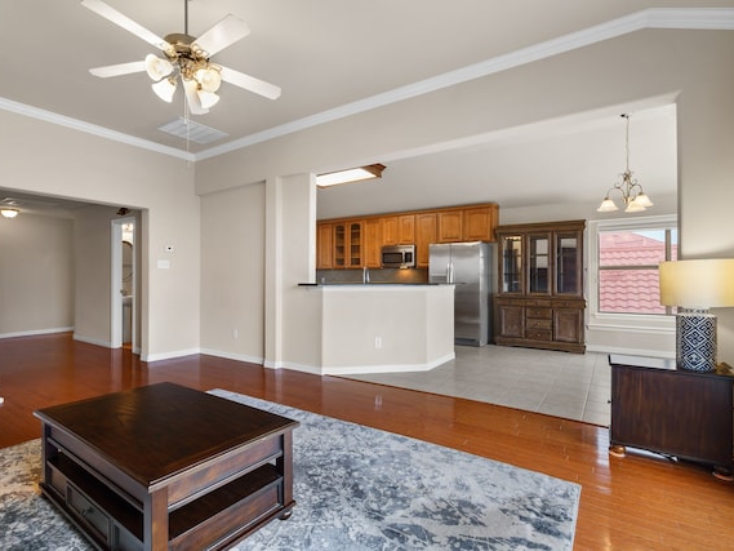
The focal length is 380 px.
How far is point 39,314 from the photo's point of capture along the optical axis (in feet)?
25.5

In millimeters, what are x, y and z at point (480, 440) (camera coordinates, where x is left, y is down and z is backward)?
(-798, 1170, -2746)

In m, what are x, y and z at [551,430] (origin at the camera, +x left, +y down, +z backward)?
(-1.39, 1.17, -2.96)

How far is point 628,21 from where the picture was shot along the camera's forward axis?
2.79 m

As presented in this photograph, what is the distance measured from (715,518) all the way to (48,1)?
16.1ft

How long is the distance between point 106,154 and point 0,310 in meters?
5.13

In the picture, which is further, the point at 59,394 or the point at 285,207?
the point at 285,207

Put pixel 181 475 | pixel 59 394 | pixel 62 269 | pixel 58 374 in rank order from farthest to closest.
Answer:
1. pixel 62 269
2. pixel 58 374
3. pixel 59 394
4. pixel 181 475

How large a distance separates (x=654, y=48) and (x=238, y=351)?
211 inches

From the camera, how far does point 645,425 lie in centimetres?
253

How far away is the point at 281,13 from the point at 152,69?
976mm

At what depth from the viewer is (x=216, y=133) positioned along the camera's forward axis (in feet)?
15.9

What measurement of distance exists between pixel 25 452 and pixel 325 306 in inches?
112

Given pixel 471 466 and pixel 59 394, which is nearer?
pixel 471 466

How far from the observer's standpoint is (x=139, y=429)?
178cm

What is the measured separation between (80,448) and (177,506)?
69cm

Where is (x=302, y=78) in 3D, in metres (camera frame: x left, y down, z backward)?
(0.61, -1.84, -3.55)

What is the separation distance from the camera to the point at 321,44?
9.99ft

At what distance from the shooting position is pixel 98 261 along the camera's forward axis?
6.51 m

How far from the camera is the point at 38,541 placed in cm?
163

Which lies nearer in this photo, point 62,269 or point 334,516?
point 334,516

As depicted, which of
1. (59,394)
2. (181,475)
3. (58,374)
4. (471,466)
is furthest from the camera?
(58,374)

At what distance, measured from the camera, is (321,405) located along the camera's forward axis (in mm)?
3444
